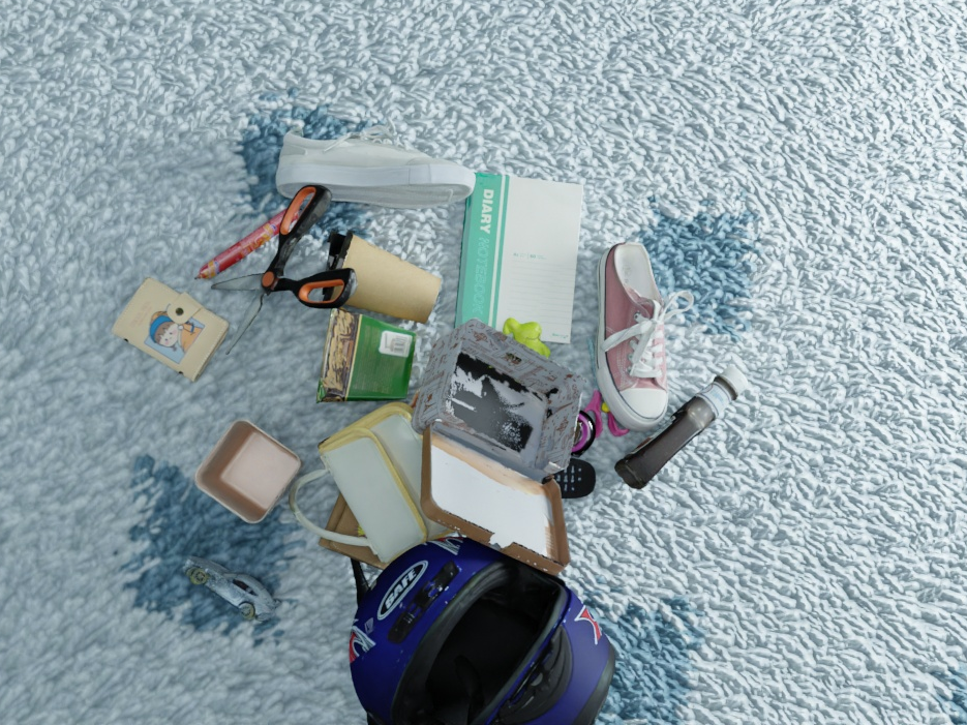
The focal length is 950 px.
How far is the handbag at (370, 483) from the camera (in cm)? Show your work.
Opposite edges: (289, 504), (421, 440)
Real size ≈ 16.8 cm
Apparent size = √((421 - 289)² + (504 - 440)²) = 147 px
Depth = focal length × real size / apparent size = 950 × 16.8 / 147 = 108.6 cm
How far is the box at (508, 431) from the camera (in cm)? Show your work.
Opposite edges: (499, 332), (501, 552)
Real size ≈ 24.2 cm
Apparent size = √((501 - 499)² + (552 - 332)²) = 220 px
Depth = focal length × real size / apparent size = 950 × 24.2 / 220 = 104.5 cm
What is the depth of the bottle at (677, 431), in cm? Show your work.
Opposite edges: (623, 480), (744, 376)
Real size ≈ 19.8 cm
Apparent size = √((744 - 623)² + (480 - 376)²) = 160 px
Depth = focal length × real size / apparent size = 950 × 19.8 / 160 = 117.6 cm
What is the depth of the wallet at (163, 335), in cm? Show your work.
Opposite edges: (129, 301), (214, 353)
Real size ≈ 11.9 cm
Apparent size = √((214 - 129)² + (353 - 301)²) = 100 px
Depth = focal length × real size / apparent size = 950 × 11.9 / 100 = 113.0 cm
